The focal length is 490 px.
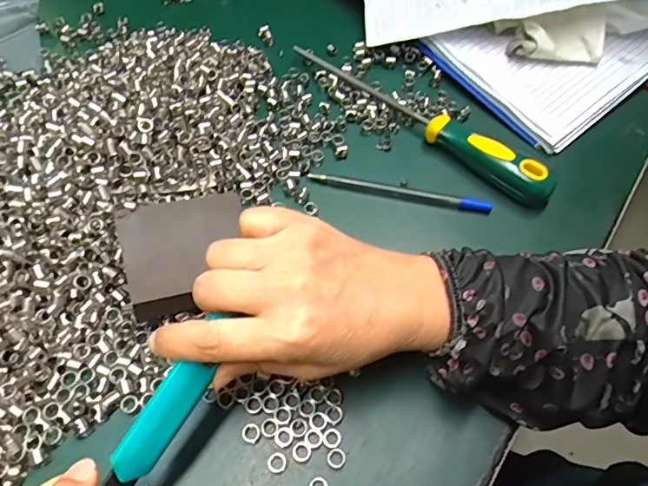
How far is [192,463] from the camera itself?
28.8 centimetres

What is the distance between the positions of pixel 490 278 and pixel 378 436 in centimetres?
11.8

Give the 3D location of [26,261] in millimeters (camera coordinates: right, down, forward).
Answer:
(-189, 12, 313)

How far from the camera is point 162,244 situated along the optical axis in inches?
12.25

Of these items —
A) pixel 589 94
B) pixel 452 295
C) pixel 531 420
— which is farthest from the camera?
pixel 589 94

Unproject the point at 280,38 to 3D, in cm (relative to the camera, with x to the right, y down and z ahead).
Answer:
(-4.2, -19.7, 47.5)

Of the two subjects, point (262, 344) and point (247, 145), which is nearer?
point (262, 344)

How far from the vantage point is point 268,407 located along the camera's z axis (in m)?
0.30

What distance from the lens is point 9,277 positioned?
30.6 centimetres

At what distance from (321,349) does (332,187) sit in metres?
0.19

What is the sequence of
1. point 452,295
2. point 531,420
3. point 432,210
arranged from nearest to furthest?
point 452,295 < point 531,420 < point 432,210

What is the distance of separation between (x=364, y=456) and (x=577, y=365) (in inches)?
5.16

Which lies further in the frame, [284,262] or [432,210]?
[432,210]

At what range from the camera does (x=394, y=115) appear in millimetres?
424

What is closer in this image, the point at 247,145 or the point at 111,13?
the point at 247,145

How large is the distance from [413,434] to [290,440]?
0.07m

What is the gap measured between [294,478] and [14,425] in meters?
0.17

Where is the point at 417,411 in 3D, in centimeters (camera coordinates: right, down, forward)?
(5.7, 10.4, 30.3)

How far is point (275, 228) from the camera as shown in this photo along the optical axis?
0.797 ft

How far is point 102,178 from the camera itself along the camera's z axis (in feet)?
1.14

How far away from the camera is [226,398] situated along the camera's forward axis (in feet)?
0.97

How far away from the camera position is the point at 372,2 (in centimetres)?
45.7

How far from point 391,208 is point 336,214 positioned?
4.5 centimetres
